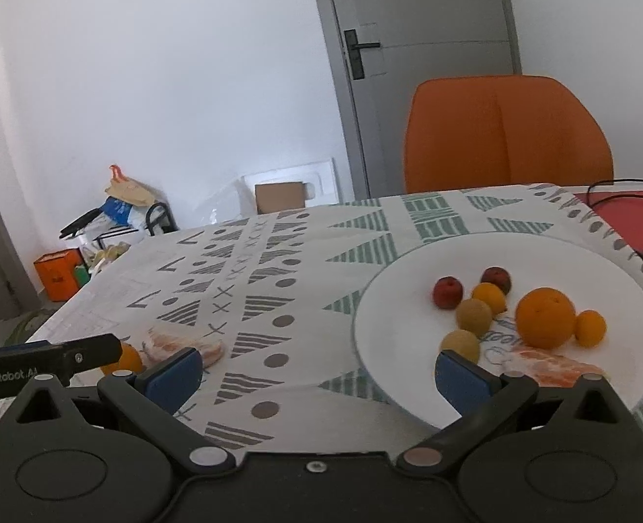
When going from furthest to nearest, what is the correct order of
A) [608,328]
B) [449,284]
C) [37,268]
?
[37,268] > [449,284] > [608,328]

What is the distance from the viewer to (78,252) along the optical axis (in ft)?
6.26

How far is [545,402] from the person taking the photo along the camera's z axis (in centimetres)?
7.1

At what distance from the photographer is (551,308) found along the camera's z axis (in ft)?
0.62

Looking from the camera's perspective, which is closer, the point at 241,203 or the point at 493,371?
the point at 493,371

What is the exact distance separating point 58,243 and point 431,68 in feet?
8.24

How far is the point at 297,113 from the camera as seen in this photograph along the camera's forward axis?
5.155ft

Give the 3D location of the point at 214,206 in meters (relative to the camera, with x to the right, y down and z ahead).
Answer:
(-0.493, -0.255, 1.632)

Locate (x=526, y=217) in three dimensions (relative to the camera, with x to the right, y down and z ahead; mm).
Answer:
(234, -50, 368)

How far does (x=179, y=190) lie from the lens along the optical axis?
5.918 ft

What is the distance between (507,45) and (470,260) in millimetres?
1582

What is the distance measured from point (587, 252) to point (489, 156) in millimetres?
509

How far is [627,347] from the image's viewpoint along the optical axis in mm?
159

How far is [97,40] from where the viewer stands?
1425 mm

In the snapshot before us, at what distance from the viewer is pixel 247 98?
1556 millimetres

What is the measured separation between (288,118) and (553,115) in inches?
47.86

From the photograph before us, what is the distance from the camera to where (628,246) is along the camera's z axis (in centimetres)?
24.7

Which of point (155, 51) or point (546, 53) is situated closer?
point (546, 53)

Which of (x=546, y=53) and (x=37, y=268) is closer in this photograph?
(x=546, y=53)

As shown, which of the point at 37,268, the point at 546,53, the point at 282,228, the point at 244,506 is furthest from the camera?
the point at 37,268

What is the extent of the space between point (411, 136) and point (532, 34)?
3.576 feet

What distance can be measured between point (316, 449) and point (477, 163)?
652 millimetres

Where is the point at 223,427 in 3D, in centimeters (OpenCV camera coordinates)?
(-6.2, 10.5, 21.0)
